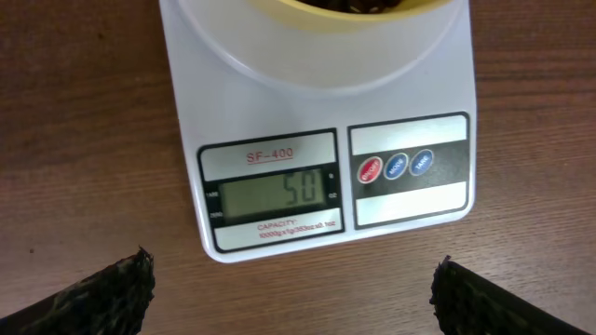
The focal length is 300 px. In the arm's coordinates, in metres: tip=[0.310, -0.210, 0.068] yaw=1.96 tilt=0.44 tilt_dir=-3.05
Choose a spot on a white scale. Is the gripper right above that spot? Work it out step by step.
White scale: at (328, 115)
Spot straight below the gripper: (279, 228)
Error right in the picture ≈ 0.023 m
Error up in the picture ≈ 0.058 m
Picture right, in the arm's axes = (cos(yaw), sin(yaw)) = (cos(1.96), sin(1.96)) = (-0.379, 0.925)
Picture up, in the arm's axes = (-sin(yaw), cos(yaw)) = (-0.925, -0.379)
Move = error right × picture right + error up × picture up = 0.023 × (-0.379, 0.925) + 0.058 × (-0.925, -0.379) = (-0.062, -0.001) m
Goal = tip + move = (0.310, -0.210) + (-0.062, -0.001) = (0.248, -0.211) m
Distance to move = √((-0.062)² + (-0.001)²) = 0.062 m
Lined up (within 0.02 m)? 0.062 ≥ 0.02, so no
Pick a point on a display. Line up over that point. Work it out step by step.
Display: at (284, 191)
Spot straight below the gripper: (279, 228)
Error right in the picture ≈ 0.002 m
Error up in the picture ≈ 0.020 m
Picture right, in the arm's axes = (cos(yaw), sin(yaw)) = (cos(1.96), sin(1.96)) = (-0.379, 0.925)
Picture up, in the arm's axes = (-sin(yaw), cos(yaw)) = (-0.925, -0.379)
Move = error right × picture right + error up × picture up = 0.002 × (-0.379, 0.925) + 0.020 × (-0.925, -0.379) = (-0.019, -0.006) m
Goal = tip + move = (0.310, -0.210) + (-0.019, -0.006) = (0.291, -0.216) m
Distance to move = √((-0.019)² + (-0.006)²) = 0.01992 m
Lined up before the move (within 0.02 m)? 0.01992 < 0.02, so yes
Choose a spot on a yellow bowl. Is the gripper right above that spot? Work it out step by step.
Yellow bowl: at (301, 15)
Spot straight below the gripper: (279, 228)
Error right in the picture ≈ 0.001 m
Error up in the picture ≈ 0.081 m
Picture right, in the arm's axes = (cos(yaw), sin(yaw)) = (cos(1.96), sin(1.96)) = (-0.379, 0.925)
Picture up, in the arm's axes = (-sin(yaw), cos(yaw)) = (-0.925, -0.379)
Move = error right × picture right + error up × picture up = 0.001 × (-0.379, 0.925) + 0.081 × (-0.925, -0.379) = (-0.075, -0.030) m
Goal = tip + move = (0.310, -0.210) + (-0.075, -0.030) = (0.235, -0.240) m
Distance to move = √((-0.075)² + (-0.030)²) = 0.081 m
Lined up (within 0.02 m)? 0.081 ≥ 0.02, so no
